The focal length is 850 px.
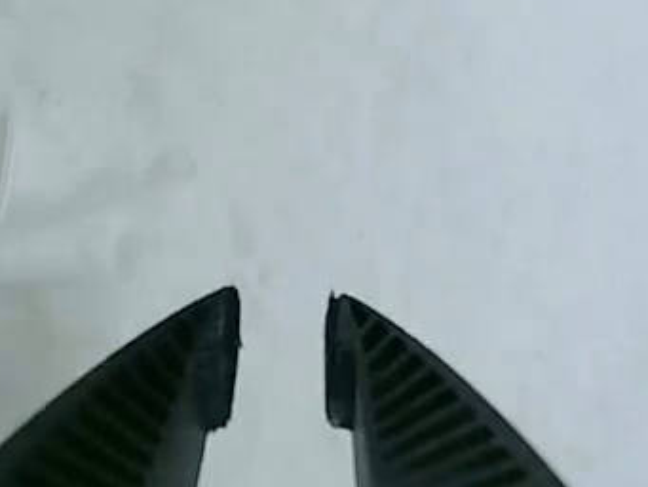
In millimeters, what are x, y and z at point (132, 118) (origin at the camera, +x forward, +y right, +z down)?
(199, -45, -29)

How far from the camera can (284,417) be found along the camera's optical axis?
0.182 metres

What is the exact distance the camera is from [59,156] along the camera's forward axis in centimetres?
19.0

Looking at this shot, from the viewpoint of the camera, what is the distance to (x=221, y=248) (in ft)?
0.638

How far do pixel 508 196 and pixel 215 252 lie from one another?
0.082 meters

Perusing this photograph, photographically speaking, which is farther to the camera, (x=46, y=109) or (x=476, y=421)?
(x=46, y=109)

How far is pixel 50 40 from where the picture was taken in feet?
0.655

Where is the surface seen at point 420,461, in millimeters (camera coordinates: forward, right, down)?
(102, 11, 26)

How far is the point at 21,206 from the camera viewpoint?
0.182 meters

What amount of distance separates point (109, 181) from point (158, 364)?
0.082 m

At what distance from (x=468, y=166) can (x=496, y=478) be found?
0.138m

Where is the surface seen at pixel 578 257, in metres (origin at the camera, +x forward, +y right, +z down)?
(0.227, 0.067, 0.004)

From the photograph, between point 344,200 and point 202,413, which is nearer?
point 202,413

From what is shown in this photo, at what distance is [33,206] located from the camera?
0.183 metres

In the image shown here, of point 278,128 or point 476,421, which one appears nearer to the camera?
point 476,421

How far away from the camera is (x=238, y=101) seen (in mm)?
211

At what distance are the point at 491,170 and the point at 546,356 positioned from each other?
0.168 ft

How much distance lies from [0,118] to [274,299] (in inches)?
2.86

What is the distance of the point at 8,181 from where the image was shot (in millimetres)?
183

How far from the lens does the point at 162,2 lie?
21.5cm
